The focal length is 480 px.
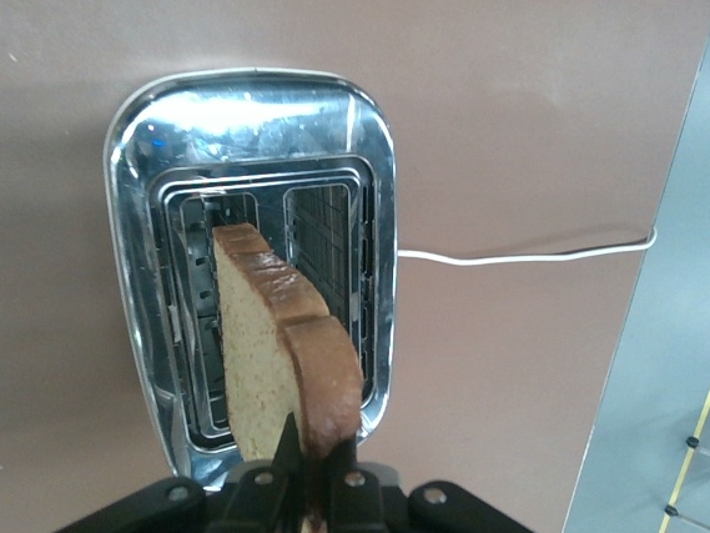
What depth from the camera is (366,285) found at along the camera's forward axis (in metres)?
0.300

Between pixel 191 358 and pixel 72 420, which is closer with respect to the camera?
pixel 191 358

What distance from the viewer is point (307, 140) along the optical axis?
0.250 m

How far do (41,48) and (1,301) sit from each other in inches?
7.70

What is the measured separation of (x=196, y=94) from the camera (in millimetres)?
226

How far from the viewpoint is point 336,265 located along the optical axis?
0.310 m

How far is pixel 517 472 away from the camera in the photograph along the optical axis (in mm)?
740

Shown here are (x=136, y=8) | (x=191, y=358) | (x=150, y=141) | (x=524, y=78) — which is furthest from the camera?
(x=524, y=78)

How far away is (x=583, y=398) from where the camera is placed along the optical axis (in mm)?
743

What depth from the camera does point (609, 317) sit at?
27.61 inches

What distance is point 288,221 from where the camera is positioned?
0.266 metres

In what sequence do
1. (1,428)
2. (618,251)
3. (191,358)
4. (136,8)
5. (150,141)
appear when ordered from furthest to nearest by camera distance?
(618,251) > (1,428) > (136,8) > (191,358) > (150,141)

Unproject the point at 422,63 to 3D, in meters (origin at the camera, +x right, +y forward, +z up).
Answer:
(0.064, 0.459, 0.194)

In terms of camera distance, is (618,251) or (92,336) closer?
(92,336)

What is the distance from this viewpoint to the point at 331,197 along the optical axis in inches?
11.68

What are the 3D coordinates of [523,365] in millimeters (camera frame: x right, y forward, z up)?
(232, 661, -136)

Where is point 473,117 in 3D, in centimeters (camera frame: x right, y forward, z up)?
(12.3, 50.2, 15.5)

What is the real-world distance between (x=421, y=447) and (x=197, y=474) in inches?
16.01

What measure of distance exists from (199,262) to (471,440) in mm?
541

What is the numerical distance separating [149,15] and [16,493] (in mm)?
430

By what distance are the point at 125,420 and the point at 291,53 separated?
0.368 metres

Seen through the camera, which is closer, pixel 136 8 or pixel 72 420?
pixel 136 8

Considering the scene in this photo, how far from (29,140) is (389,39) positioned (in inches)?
12.09
